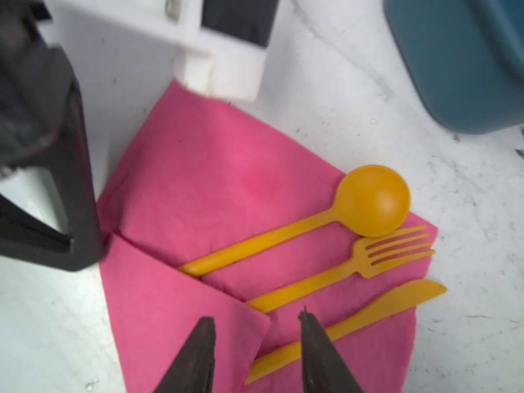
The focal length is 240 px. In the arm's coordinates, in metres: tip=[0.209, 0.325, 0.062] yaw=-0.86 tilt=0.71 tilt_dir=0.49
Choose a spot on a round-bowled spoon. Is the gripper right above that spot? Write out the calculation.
Round-bowled spoon: pixel (373, 200)
Where the gripper would land: (239, 307)
Gap right in the image ≈ 0.080 m
Gap up in the image ≈ 0.054 m
Image right, in the arm's axes = (cos(yaw), sin(yaw)) = (cos(-0.86), sin(-0.86)) = (0.652, -0.758)
Image up, in the arm's axes = (-sin(yaw), cos(yaw)) = (0.758, 0.652)
Move = gap right × image right + gap up × image up = 0.080 × (0.652, -0.758) + 0.054 × (0.758, 0.652) = (0.093, -0.025) m
Goal = tip + move = (0.209, 0.325) + (0.093, -0.025) = (0.302, 0.300) m
Length of the move = √(0.093² + (-0.025)²) = 0.096 m
Lined up (within 0.02 m)? 0.096 ≥ 0.02, so no
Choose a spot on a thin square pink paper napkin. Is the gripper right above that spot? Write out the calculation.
Thin square pink paper napkin: pixel (212, 174)
Where the gripper would land: (239, 307)
Gap right in the image ≈ -0.016 m
Gap up in the image ≈ 0.067 m
Image right, in the arm's axes = (cos(yaw), sin(yaw)) = (cos(-0.86), sin(-0.86)) = (0.652, -0.758)
Image up, in the arm's axes = (-sin(yaw), cos(yaw)) = (0.758, 0.652)
Move = gap right × image right + gap up × image up = -0.016 × (0.652, -0.758) + 0.067 × (0.758, 0.652) = (0.040, 0.056) m
Goal = tip + move = (0.209, 0.325) + (0.040, 0.056) = (0.249, 0.381) m
Length of the move = √(0.040² + 0.056²) = 0.069 m
Lined up (within 0.02 m)? 0.069 ≥ 0.02, so no
